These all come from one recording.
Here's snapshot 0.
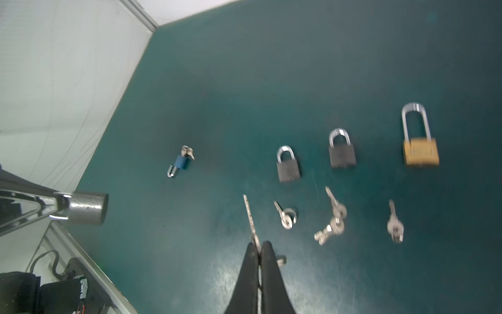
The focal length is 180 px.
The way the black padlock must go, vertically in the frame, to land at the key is down.
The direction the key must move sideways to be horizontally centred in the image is left.
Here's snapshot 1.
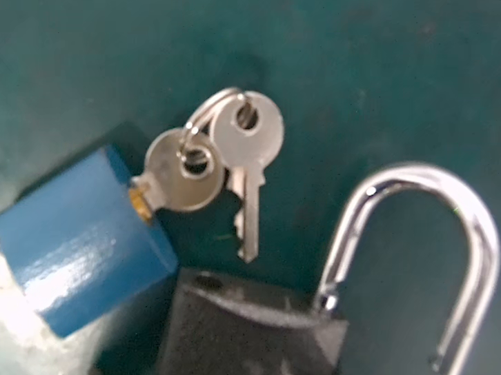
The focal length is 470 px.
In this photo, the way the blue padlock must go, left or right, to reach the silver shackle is right.
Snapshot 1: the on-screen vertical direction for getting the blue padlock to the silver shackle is up
